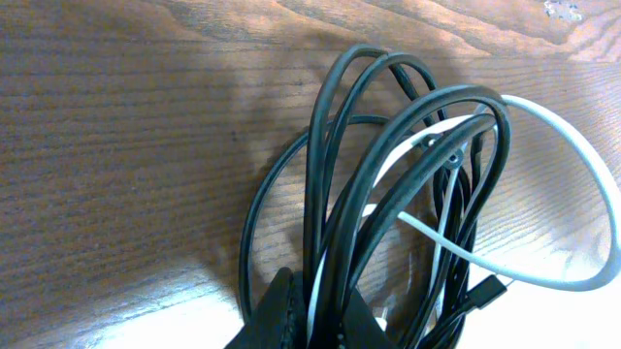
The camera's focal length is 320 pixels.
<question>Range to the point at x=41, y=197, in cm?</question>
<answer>9.1 centimeters</answer>
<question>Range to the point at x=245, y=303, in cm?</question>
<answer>11.9 centimeters</answer>
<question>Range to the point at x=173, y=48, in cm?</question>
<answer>11.1 centimeters</answer>
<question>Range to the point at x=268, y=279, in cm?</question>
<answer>12.9 centimeters</answer>
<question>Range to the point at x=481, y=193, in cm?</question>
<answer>15.9 centimeters</answer>
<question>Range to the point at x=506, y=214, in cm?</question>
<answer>23.1 centimeters</answer>
